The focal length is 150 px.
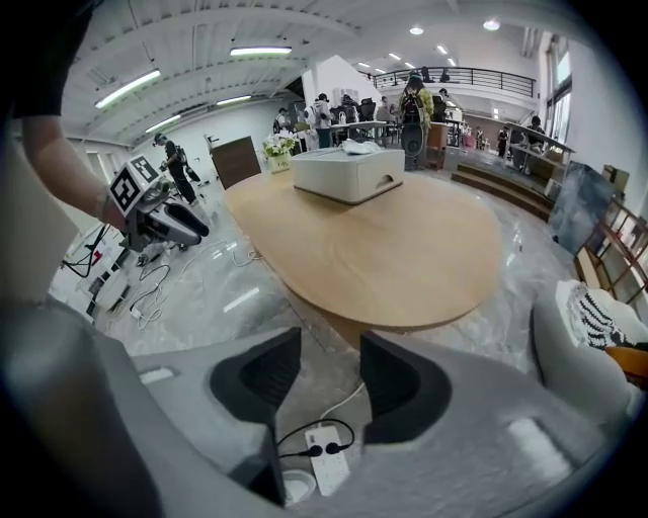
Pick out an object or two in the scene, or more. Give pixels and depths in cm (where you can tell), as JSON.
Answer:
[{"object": "white box", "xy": [347, 174], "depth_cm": 26.0}, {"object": "white power strip", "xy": [329, 457]}, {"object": "floor", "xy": [223, 294], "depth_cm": 76.1}]

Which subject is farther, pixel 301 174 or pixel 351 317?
pixel 301 174

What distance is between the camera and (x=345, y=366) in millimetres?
452

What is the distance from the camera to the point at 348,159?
0.253 metres

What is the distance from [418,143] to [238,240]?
2.718 m

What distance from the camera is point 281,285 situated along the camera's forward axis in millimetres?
767

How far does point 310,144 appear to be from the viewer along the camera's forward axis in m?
3.611

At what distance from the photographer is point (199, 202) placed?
8.808ft

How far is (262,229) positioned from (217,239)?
1361mm

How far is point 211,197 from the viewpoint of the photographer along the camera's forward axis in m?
2.759

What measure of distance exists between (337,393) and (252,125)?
20.880ft

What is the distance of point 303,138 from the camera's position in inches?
145.07

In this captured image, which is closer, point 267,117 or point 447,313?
point 447,313

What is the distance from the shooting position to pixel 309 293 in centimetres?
15.8

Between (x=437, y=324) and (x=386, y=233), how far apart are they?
14.1 centimetres

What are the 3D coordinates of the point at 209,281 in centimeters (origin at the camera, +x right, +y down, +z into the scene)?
(-78.3, 18.4, 85.6)

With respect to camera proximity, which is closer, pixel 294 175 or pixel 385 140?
pixel 294 175

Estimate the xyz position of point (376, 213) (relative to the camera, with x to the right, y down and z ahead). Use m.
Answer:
(0.087, -0.072, 0.264)
